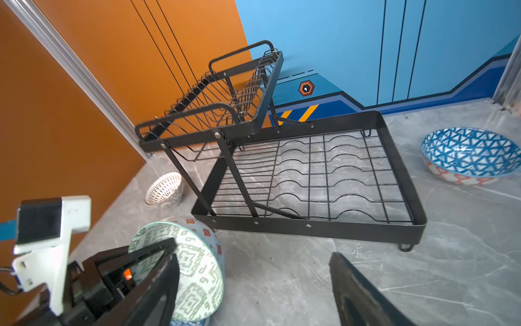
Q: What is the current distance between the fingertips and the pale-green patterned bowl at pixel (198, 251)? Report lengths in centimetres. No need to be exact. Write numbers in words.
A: seventeen centimetres
